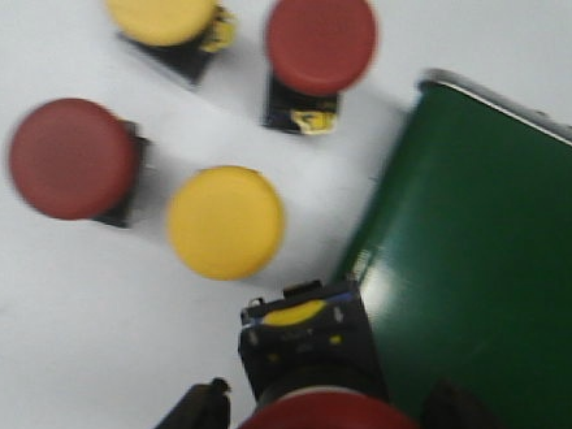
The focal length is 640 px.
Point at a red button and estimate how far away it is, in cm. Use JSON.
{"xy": [73, 155], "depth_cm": 20.2}
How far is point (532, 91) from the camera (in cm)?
30.2
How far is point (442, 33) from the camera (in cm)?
29.3
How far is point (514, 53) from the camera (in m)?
0.30
